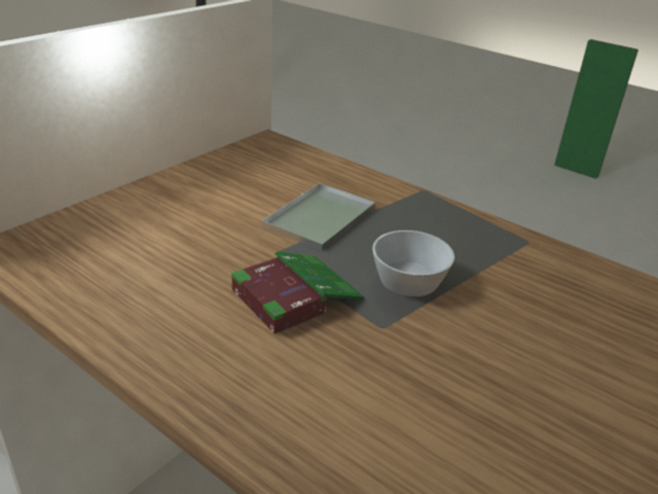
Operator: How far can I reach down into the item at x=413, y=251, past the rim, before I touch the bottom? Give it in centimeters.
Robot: 5cm.
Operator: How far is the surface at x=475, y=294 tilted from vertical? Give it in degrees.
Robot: 90 deg.
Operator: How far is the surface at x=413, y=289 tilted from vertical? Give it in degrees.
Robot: 20 deg.
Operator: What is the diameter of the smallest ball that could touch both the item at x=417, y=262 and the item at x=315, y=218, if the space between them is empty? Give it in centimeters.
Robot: 10cm.
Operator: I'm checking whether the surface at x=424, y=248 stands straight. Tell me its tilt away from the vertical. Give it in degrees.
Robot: 18 deg.
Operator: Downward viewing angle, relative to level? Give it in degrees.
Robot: 33 deg.
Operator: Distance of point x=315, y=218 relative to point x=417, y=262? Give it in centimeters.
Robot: 22cm.
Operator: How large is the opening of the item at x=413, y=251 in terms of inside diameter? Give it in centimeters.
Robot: 12cm.
